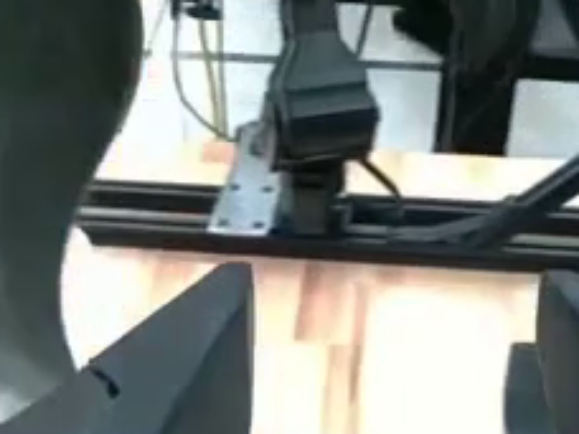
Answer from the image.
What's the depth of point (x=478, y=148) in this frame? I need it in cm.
roughly 100.5 centimetres
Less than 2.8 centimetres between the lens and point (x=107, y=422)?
no
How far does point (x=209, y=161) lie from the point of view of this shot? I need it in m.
roughly 0.825 metres
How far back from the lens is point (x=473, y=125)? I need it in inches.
roughly 39.2 inches
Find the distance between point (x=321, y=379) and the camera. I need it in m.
roughly 0.616 metres
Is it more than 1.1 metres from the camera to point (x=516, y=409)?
no
